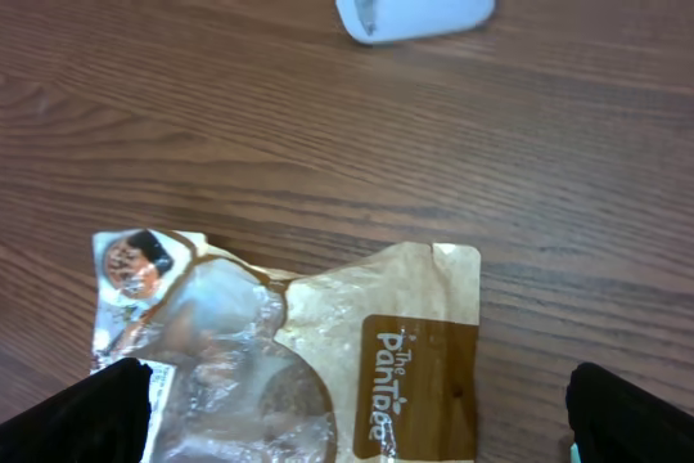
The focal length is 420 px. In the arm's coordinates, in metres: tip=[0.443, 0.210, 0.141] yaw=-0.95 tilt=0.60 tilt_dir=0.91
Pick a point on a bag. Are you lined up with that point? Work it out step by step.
Bag: pixel (309, 347)
Where the gripper would land if lowered straight down: (415, 331)
Error right in the picture ≈ -0.054 m
Error up in the picture ≈ -0.010 m
Picture right, in the arm's axes = (cos(yaw), sin(yaw)) = (cos(-0.95), sin(-0.95)) = (0.582, -0.813)
Picture up, in the arm's axes = (-sin(yaw), cos(yaw)) = (0.813, 0.582)
Move = error right × picture right + error up × picture up = -0.054 × (0.582, -0.813) + (-0.010) × (0.813, 0.582) = (-0.040, 0.038) m
New position = tip + move = (0.443, 0.210) + (-0.040, 0.038) = (0.403, 0.248) m
Distance to move = √((-0.040)² + 0.038²) = 0.055 m
Lined up (within 0.02 m)? 0.055 ≥ 0.02, so no
